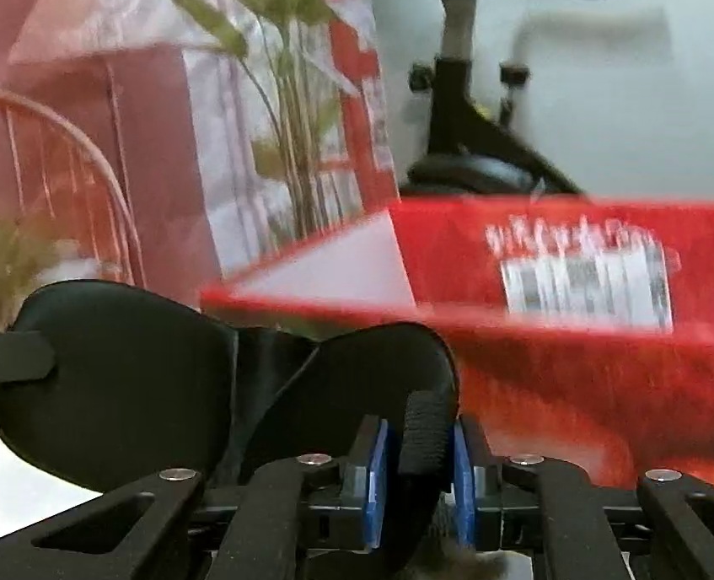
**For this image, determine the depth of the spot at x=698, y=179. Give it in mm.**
1066 mm from the camera.

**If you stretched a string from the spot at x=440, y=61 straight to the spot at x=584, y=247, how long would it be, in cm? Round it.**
68 cm

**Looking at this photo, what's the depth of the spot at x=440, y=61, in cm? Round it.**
I'd estimate 101 cm.

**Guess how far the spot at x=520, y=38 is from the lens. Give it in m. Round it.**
Somewhere near 1.19 m.

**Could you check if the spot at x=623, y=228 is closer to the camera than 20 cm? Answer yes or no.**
No

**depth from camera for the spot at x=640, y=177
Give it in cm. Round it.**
Somewhere near 113 cm.

